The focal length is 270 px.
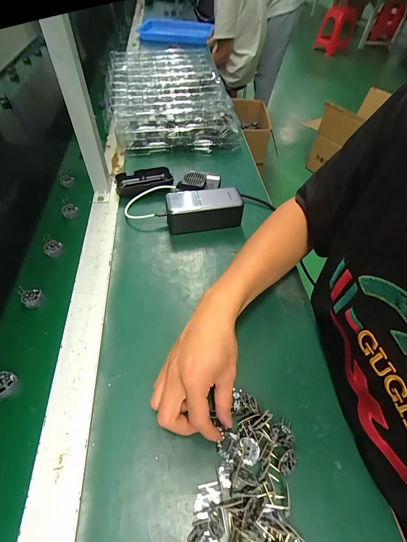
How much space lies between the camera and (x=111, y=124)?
60.5 centimetres

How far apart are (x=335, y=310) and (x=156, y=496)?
10.31 inches

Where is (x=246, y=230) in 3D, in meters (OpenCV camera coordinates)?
(0.077, -0.072, 0.490)

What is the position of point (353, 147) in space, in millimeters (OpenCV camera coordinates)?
(162, -134, 296)

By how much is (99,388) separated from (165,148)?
1.700 feet

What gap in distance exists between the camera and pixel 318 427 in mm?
305

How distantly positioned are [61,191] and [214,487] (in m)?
0.55

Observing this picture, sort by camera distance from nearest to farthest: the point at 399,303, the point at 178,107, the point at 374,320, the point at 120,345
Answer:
the point at 399,303, the point at 374,320, the point at 120,345, the point at 178,107

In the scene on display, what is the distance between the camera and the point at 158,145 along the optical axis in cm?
62.0

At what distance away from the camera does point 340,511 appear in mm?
263

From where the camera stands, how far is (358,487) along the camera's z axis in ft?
0.90

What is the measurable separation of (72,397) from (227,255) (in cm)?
29.1

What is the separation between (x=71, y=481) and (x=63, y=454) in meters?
0.03

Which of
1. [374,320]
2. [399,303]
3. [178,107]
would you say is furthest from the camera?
[178,107]

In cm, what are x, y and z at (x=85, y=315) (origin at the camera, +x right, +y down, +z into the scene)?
(-16.2, 6.1, 37.7)

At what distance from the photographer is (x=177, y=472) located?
27.7 cm

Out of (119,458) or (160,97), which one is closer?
(119,458)

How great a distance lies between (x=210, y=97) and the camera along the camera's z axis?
662mm

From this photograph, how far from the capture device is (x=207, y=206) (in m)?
0.45

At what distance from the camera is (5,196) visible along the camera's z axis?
3.025ft

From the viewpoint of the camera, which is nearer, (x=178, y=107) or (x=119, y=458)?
(x=119, y=458)

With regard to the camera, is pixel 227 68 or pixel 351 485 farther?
pixel 227 68

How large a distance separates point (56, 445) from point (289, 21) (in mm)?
2357
